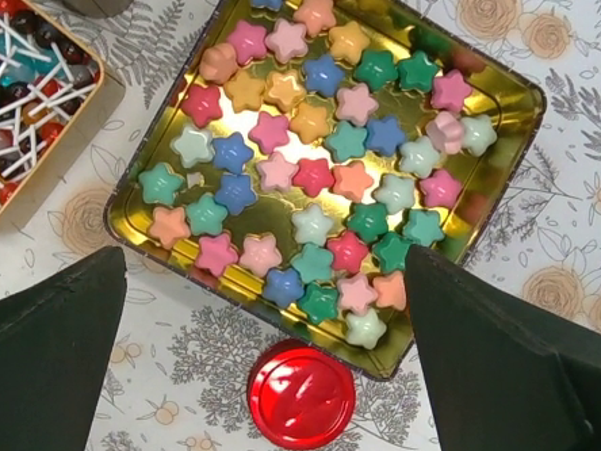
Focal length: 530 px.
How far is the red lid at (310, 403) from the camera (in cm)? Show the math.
Actual span ≈ 6.3 cm
Edge pixels: (250, 374), (347, 422)
Apparent span = √((347 - 250)² + (422 - 374)²) = 108 px
Depth = focal length · actual span / apparent span = 530 · 6.3 / 108 = 30.9 cm
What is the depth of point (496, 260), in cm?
32.4
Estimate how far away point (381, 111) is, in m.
0.31
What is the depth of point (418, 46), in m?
0.30
